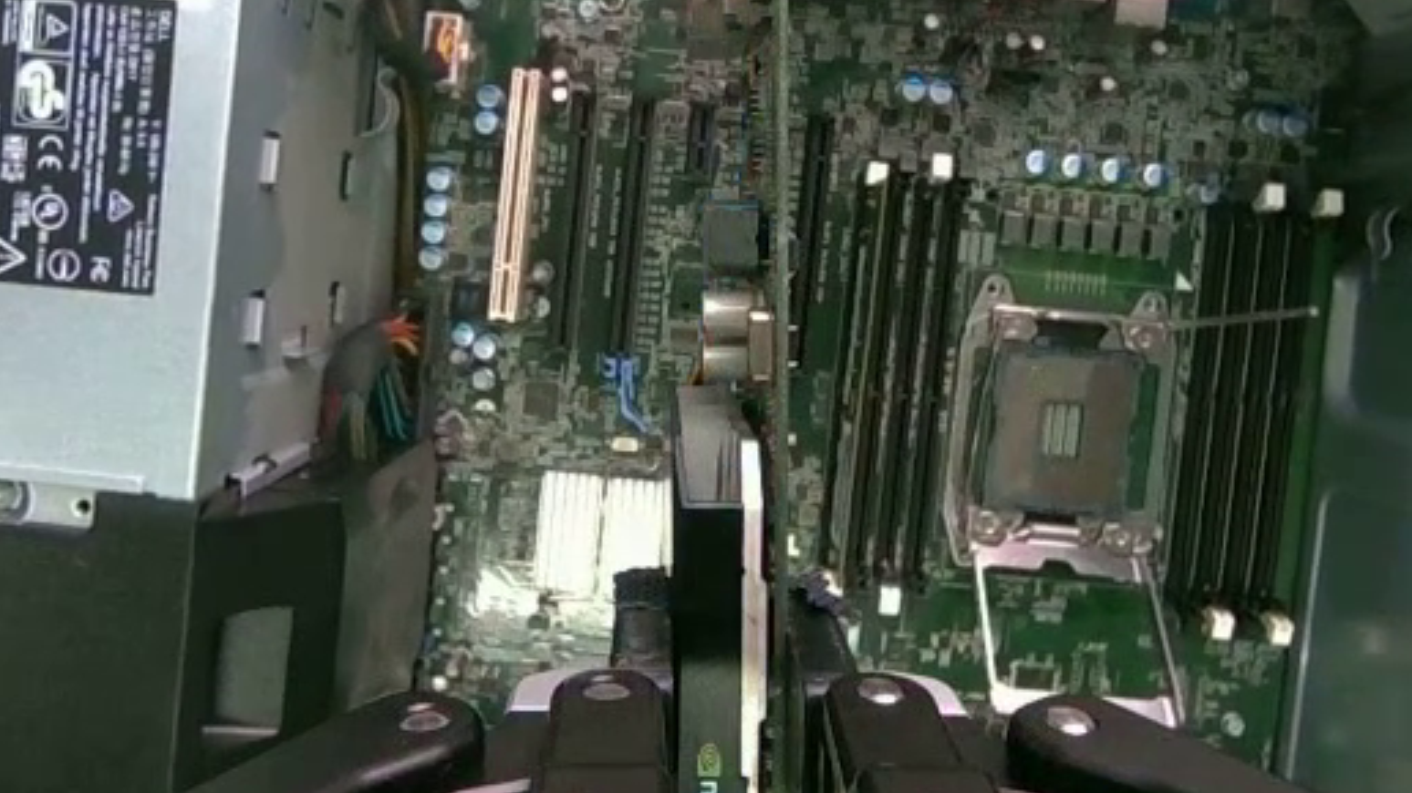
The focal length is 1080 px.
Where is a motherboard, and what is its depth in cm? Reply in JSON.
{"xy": [1054, 217], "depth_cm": 37.7}
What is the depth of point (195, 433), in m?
0.233
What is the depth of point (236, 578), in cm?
24.1
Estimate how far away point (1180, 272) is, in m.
0.377
